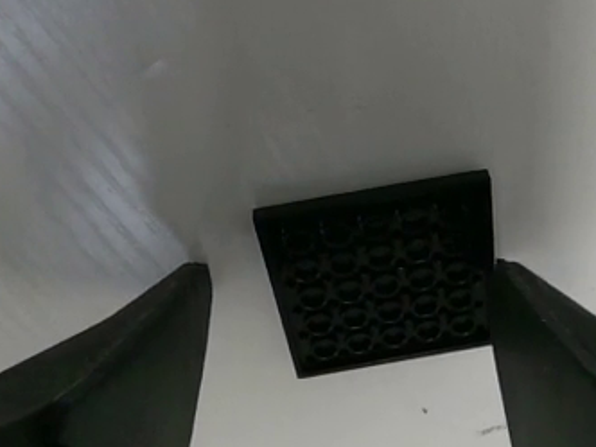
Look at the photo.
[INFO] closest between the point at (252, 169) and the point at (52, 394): The point at (52, 394)
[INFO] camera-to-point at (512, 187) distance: 14.2 cm
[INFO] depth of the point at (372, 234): 14.6 cm
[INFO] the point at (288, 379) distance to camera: 17.3 cm
